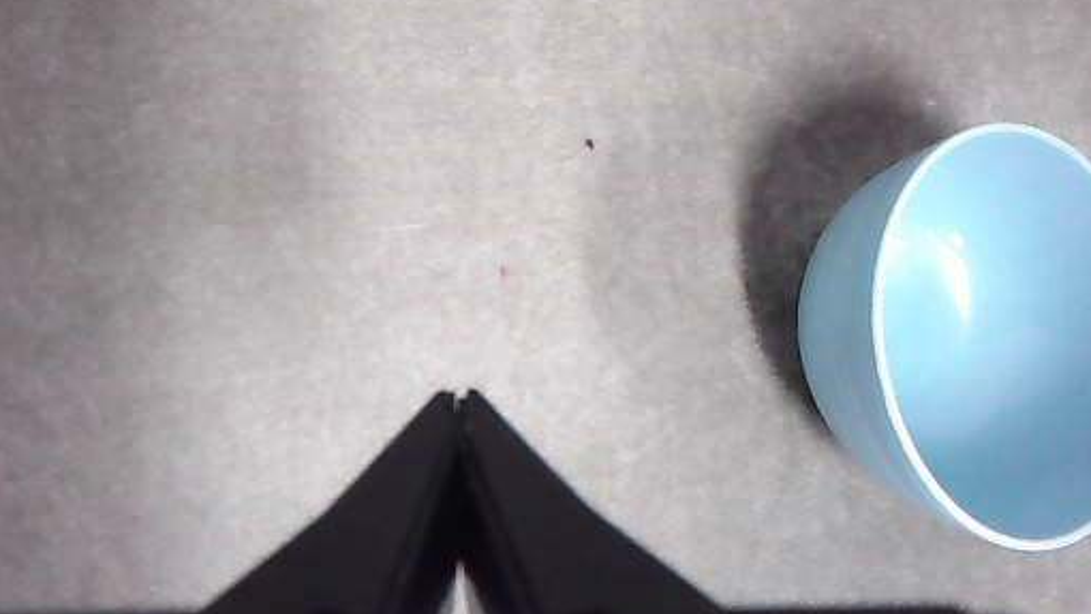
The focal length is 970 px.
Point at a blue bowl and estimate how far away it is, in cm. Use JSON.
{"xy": [976, 332], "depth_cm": 33.2}
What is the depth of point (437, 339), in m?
0.264
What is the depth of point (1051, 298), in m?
0.318
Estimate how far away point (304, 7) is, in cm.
26.1
